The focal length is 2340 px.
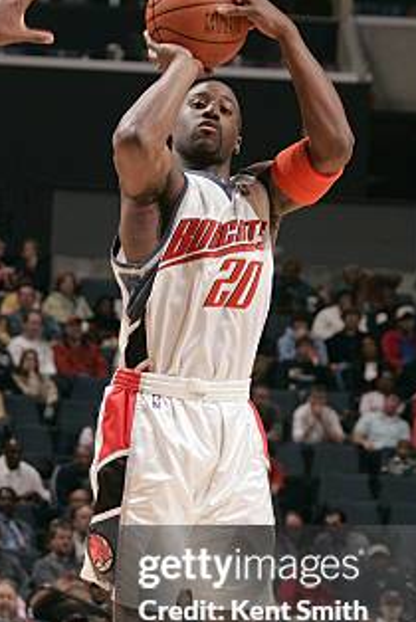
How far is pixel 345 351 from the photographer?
2350 centimetres

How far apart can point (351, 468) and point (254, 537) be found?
1410cm

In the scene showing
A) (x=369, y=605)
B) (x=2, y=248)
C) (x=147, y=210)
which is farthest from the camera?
(x=2, y=248)

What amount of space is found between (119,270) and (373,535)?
12.2 meters

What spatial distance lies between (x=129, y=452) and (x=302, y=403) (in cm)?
1520

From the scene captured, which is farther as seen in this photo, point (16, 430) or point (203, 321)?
point (16, 430)

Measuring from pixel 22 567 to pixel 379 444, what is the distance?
5.24m

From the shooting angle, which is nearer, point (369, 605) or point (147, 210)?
point (147, 210)

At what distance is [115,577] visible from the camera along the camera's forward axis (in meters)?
6.72

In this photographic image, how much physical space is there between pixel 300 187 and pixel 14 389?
14.2 meters

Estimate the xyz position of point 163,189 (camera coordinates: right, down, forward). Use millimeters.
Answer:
(-129, -352, 6768)

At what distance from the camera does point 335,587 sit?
1872cm

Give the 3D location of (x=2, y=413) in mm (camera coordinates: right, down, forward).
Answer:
(-1792, 891, 20404)

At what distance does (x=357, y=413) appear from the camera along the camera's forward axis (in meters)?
22.2

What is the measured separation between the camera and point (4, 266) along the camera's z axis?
2424 centimetres

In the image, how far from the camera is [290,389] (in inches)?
883

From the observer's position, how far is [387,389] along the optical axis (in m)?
22.5

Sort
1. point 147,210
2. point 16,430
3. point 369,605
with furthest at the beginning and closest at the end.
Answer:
1. point 16,430
2. point 369,605
3. point 147,210

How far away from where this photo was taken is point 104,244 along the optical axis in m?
27.4

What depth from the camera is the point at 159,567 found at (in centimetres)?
663

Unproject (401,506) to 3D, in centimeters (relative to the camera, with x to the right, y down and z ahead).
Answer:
(166, 167, 2001)

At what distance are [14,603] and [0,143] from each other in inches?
550
